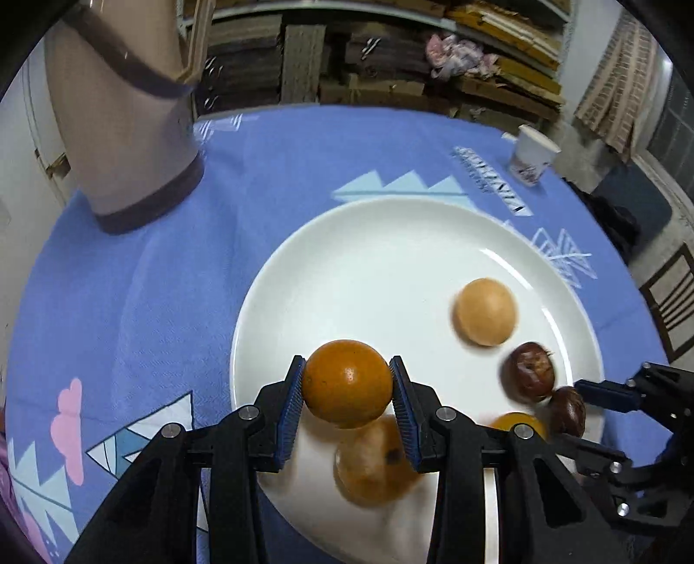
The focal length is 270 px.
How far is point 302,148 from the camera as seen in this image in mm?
297

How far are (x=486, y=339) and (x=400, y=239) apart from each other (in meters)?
0.098

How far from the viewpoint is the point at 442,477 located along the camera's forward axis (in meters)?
0.056

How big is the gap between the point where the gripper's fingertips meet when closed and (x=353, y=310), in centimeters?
4.8

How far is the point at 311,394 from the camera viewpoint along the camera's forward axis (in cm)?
9.8

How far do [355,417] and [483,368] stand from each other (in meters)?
0.109

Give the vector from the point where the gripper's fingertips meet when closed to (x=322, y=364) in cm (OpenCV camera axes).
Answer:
(-0.9, -0.8, -3.1)

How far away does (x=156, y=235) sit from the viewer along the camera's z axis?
0.205 metres

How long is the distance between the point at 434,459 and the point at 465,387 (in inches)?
3.97

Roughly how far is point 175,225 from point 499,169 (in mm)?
443

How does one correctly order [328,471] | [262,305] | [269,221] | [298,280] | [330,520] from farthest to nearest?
[269,221]
[298,280]
[262,305]
[328,471]
[330,520]

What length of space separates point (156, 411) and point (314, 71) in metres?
1.256

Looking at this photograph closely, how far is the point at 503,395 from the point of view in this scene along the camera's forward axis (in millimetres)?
147

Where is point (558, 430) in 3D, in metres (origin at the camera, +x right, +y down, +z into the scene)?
(0.130, 0.083, 0.110)

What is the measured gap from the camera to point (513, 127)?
1.007 meters

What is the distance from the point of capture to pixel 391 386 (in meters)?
0.104

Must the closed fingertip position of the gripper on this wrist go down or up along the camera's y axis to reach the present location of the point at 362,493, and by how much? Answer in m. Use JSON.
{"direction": "down", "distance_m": 0.050}

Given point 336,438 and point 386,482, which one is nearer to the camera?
point 386,482

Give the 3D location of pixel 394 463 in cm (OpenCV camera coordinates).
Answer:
(2.0, 7.1, 9.6)

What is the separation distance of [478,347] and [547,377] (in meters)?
0.055

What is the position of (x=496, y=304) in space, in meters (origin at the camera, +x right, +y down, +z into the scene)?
(0.092, 0.005, 0.147)

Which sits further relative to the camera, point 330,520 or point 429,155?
point 429,155

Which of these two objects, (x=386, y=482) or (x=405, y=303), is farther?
(x=405, y=303)

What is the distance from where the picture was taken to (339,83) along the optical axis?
0.979 meters

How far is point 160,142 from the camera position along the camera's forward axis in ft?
0.568

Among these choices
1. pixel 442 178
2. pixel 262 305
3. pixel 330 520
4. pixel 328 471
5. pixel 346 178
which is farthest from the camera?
pixel 442 178

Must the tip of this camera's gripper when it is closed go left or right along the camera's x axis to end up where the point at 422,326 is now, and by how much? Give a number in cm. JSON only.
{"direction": "right", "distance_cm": 5.0}
